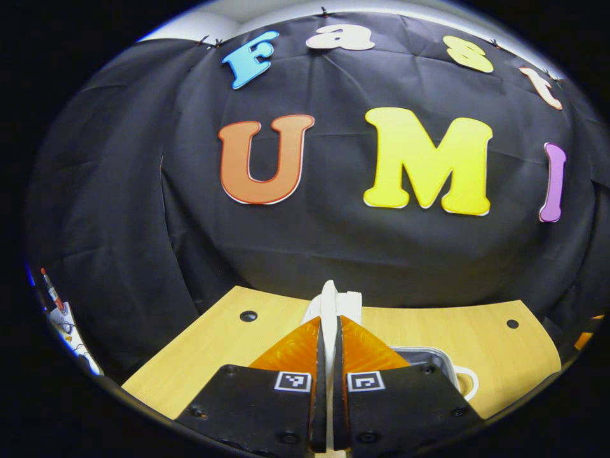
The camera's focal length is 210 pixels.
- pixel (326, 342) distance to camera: 97 mm.
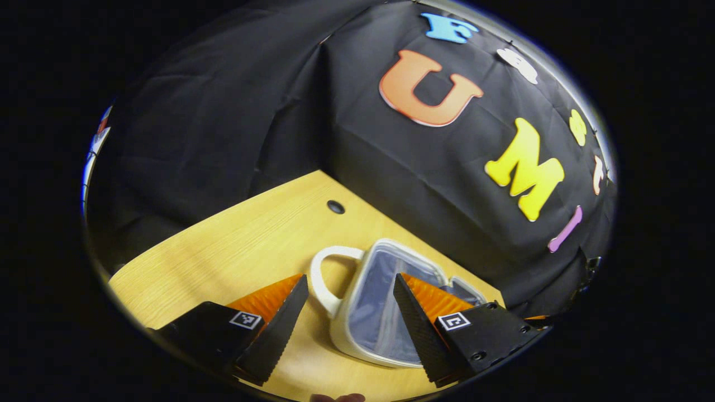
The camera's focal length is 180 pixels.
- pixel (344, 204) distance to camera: 465 mm.
